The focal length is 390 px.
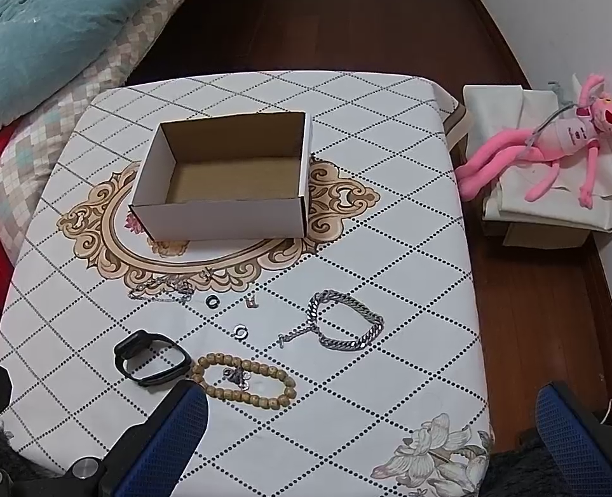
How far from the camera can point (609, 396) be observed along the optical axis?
65.2 centimetres

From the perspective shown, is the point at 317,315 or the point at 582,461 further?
the point at 317,315

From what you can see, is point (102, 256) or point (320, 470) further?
point (102, 256)

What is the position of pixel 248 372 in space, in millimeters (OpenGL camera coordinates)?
(-55, -112, -344)

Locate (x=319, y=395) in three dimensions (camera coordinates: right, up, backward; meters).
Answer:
(0.009, -0.130, -0.330)

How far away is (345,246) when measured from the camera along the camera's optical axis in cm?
40.2

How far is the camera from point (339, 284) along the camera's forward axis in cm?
38.1

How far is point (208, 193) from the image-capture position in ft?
1.457

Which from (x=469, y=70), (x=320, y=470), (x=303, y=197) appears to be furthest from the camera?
(x=469, y=70)

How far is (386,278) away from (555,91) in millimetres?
845

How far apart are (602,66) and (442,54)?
717 mm

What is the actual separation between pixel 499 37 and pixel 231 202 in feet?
4.788

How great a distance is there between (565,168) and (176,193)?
2.698ft

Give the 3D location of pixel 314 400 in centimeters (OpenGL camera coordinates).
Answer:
(0.5, -13.4, -32.8)

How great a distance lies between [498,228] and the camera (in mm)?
760

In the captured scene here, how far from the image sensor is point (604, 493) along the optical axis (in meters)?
0.053

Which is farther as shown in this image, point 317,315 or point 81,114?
point 81,114

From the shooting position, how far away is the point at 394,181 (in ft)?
1.444

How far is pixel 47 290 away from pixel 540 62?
135.5 centimetres

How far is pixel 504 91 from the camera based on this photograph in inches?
33.33

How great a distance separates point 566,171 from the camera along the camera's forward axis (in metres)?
0.750

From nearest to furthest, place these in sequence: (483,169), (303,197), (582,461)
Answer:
(582,461)
(303,197)
(483,169)

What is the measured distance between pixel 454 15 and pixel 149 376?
1823 mm
